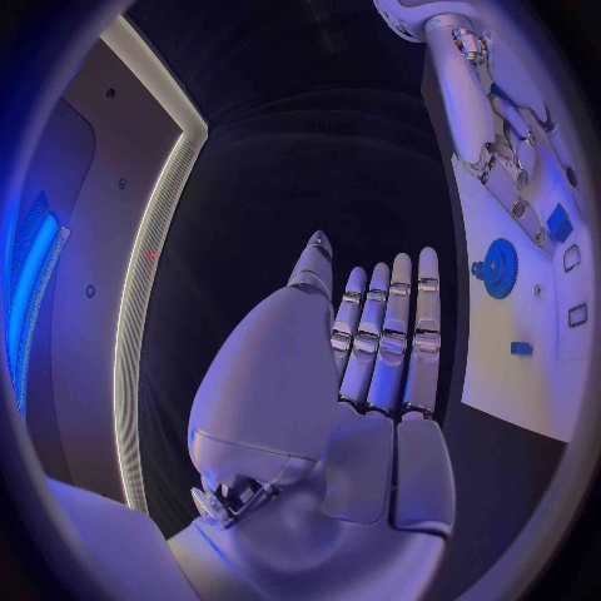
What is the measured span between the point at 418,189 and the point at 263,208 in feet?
2.23

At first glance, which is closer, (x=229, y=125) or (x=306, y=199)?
(x=306, y=199)

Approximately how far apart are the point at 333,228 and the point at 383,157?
1.284 ft

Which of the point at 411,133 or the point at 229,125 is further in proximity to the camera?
the point at 229,125

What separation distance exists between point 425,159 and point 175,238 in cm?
146.6

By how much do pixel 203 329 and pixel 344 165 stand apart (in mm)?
875

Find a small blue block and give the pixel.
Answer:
(521, 349)

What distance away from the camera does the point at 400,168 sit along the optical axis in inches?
23.19

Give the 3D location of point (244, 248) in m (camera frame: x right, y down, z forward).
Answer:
(-0.260, -0.184, 0.716)

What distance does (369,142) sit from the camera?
0.65 m

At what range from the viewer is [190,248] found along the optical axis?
843 millimetres

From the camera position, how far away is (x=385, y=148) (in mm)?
627

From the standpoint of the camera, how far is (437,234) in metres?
0.50

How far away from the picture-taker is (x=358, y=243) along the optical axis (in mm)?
579

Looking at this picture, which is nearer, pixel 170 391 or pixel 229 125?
pixel 170 391

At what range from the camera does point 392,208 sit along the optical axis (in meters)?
0.57

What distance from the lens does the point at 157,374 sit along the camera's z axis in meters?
0.77

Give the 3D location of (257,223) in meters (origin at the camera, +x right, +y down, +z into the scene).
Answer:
(-0.208, -0.276, 0.722)
